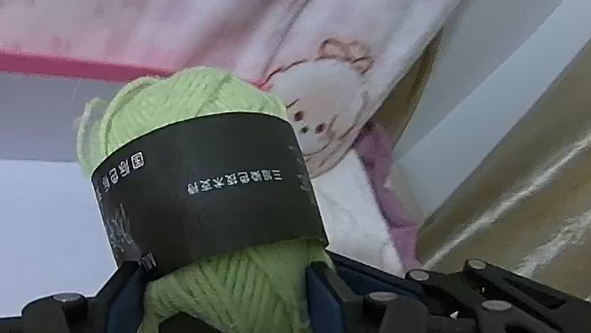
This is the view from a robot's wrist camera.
The black label @ 209,185 is approximately 3.9 cm in width.
The longest measurement of the black label @ 209,185 is around 6.3 cm.
